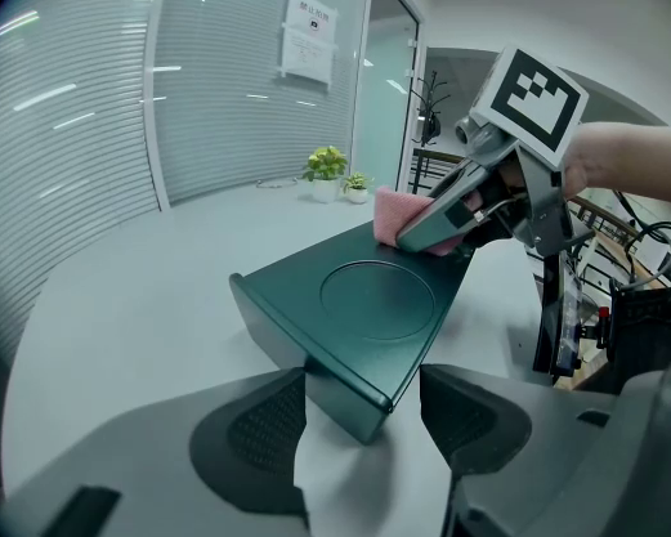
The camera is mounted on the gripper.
please estimate depth for the box seen at (359, 300)
(A) 2.4 in
(B) 5.0 in
Answer: B
Is the spot at pixel (432, 219) farther from the camera than the spot at pixel (332, 175)?
(A) Yes
(B) No
Answer: B
quick q: the spot at pixel (347, 104) under 17 in from the cam?
(A) Yes
(B) No
Answer: B
